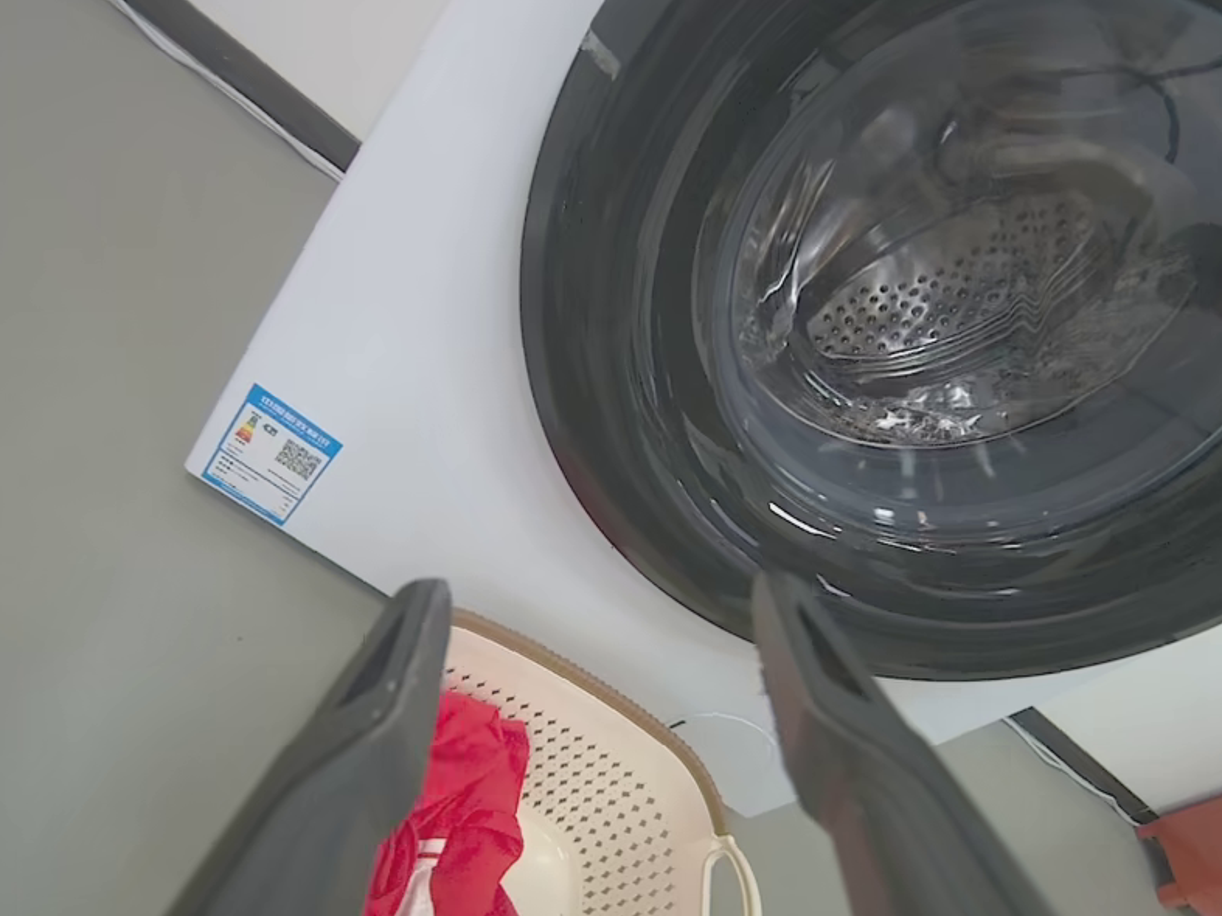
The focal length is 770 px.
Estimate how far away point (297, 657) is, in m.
0.573
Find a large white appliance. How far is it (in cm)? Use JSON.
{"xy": [374, 441], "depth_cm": 52.2}
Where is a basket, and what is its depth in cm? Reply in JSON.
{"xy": [631, 845], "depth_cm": 58.9}
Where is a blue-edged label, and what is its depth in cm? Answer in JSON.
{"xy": [272, 457], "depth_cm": 54.6}
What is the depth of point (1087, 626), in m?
0.486
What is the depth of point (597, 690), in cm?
55.7
